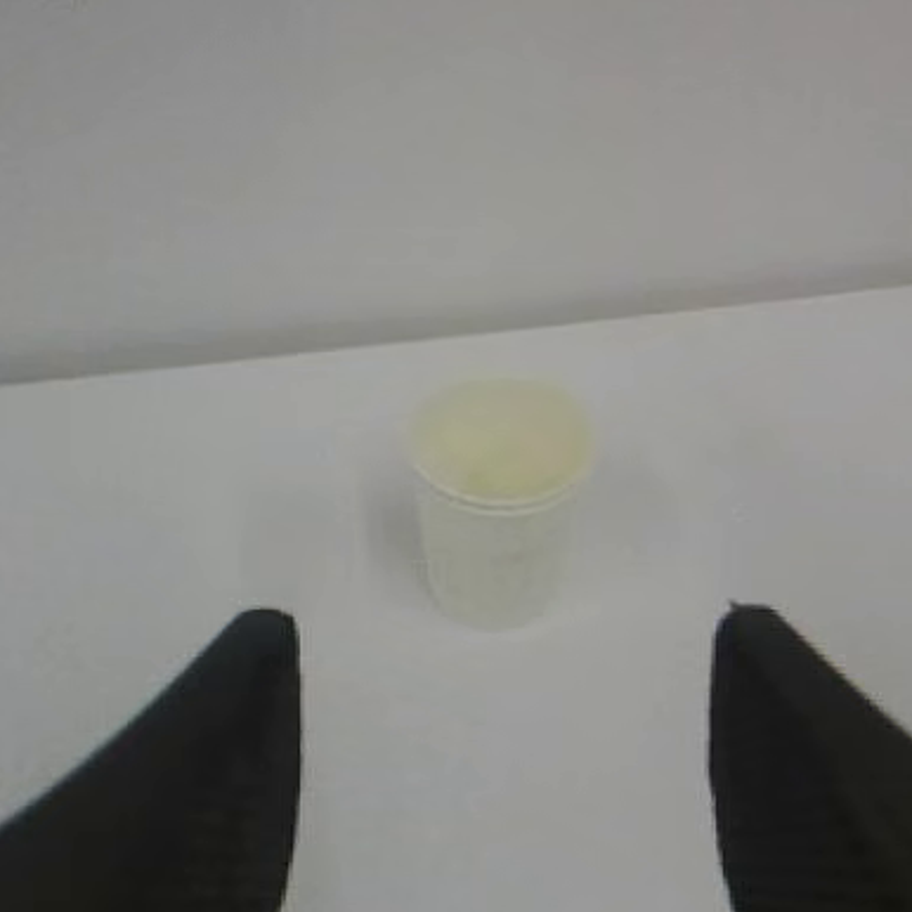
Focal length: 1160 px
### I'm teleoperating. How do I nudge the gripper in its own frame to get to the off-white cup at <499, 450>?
0.001 m to the right; 0.121 m down; 0.333 m forward

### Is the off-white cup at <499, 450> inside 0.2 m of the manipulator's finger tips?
nope

